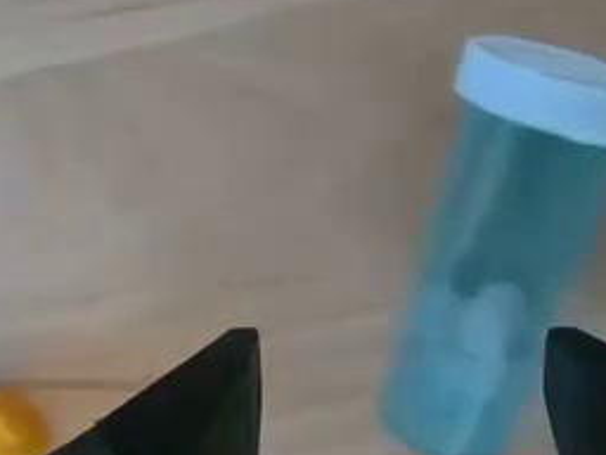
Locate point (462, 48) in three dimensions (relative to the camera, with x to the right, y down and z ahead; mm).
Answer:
(25, -28, 119)

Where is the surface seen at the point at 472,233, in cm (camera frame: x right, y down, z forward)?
(2.4, 0.1, 10.8)

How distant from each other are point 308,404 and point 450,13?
0.256 ft

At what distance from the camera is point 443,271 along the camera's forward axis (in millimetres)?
113

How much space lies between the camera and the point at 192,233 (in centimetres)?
15.1

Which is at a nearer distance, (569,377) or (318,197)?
(569,377)

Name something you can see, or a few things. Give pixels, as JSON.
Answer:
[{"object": "clear bluish bottle", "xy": [505, 283]}]

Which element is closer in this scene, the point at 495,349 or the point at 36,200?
the point at 495,349

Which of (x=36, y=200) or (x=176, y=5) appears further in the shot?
(x=36, y=200)

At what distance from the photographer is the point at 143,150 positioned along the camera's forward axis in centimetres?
15.0

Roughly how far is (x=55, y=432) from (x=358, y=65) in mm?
116

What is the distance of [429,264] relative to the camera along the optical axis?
0.116 metres

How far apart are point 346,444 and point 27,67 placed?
9.9 centimetres

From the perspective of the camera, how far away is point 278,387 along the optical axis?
15.2 centimetres

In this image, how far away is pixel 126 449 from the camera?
7.1 cm

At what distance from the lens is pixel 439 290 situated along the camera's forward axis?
0.115 m

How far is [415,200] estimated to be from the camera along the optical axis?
0.425 feet
